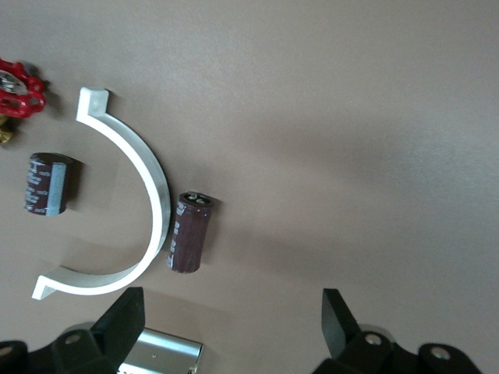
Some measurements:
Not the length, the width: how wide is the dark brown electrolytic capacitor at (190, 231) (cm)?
I'd say 2.6 cm.
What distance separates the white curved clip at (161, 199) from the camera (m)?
I'd estimate 0.244 m.
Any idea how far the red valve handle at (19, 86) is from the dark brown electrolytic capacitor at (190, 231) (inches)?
Just about 6.6 in.
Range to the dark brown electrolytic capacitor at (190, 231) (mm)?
239 mm or so.
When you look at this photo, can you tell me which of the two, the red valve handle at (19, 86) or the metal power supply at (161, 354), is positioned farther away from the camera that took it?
The metal power supply is deeper.
